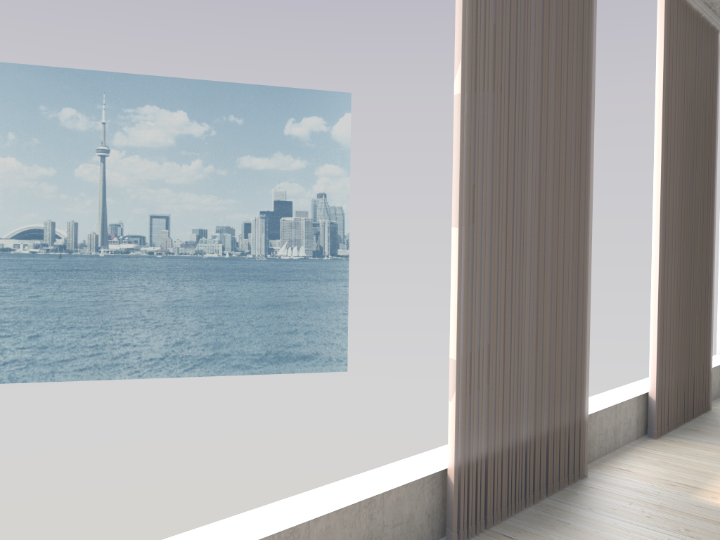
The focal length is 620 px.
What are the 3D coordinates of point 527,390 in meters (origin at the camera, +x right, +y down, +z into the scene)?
(0.72, 0.51, 2.66)

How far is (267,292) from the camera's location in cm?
3182

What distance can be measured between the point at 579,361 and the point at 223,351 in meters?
29.6

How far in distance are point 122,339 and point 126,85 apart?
39.9ft

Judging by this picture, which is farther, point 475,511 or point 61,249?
point 61,249

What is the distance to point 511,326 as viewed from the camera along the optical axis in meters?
2.55

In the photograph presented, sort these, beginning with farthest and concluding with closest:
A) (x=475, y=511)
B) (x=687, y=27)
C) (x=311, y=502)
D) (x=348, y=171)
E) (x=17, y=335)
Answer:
(x=348, y=171), (x=17, y=335), (x=687, y=27), (x=475, y=511), (x=311, y=502)

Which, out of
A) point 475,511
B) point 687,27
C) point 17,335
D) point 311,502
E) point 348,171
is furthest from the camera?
point 348,171

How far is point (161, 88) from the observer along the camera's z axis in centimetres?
3025

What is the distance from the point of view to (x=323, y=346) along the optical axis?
3264cm

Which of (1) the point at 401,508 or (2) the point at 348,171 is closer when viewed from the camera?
(1) the point at 401,508

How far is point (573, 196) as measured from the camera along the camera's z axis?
293cm

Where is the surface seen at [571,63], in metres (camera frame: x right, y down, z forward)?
(0.97, -0.95, 2.87)

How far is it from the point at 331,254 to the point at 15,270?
14948 mm

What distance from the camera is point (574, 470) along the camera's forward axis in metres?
2.98

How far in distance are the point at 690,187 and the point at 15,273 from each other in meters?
30.5

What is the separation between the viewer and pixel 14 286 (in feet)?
94.2

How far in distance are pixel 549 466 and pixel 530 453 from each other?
19 centimetres

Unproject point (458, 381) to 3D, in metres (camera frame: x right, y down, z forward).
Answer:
(0.36, 0.41, 2.29)

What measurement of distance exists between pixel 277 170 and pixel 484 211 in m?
30.2

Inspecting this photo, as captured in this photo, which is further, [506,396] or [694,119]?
[694,119]

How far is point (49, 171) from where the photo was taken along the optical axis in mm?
29004

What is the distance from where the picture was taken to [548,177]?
2.73m
